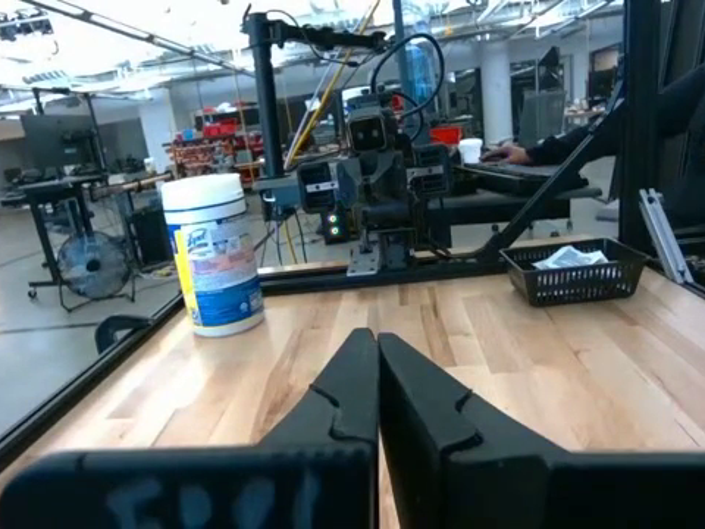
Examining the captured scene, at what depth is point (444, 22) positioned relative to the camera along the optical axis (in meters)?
3.427

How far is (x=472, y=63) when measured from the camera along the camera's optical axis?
3.521 metres

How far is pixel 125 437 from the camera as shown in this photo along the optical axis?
1.284ft

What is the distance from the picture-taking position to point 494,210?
0.751 m

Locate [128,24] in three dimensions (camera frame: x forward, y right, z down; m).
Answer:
(3.632, -1.746, -1.870)

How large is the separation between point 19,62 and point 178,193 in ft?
14.151

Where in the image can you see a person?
[693, 97]

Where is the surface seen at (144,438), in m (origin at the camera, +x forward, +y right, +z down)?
(0.385, -0.172, 0.144)

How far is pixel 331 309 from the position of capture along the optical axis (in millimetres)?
563

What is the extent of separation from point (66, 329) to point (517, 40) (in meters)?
3.539

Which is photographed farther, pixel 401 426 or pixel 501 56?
pixel 501 56

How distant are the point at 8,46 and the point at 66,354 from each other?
9.465 ft

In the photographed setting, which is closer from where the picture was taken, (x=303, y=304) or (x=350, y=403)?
(x=350, y=403)

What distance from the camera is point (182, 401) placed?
1.404ft

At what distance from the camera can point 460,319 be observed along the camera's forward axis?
1.615 feet

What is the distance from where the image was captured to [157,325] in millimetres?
599

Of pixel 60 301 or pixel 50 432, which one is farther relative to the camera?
pixel 60 301

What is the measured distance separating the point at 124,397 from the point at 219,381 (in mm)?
96
